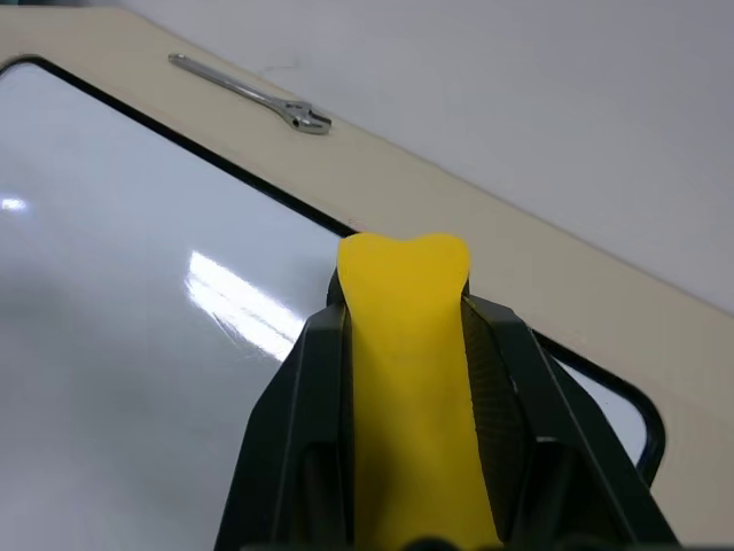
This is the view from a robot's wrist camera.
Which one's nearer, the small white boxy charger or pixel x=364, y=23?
No small white boxy charger visible.
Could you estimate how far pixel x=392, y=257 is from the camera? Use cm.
10.8
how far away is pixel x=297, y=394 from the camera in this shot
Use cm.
6.7
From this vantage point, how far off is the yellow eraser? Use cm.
9.1
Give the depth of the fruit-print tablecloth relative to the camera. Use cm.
No fruit-print tablecloth in view.
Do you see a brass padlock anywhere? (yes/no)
No.
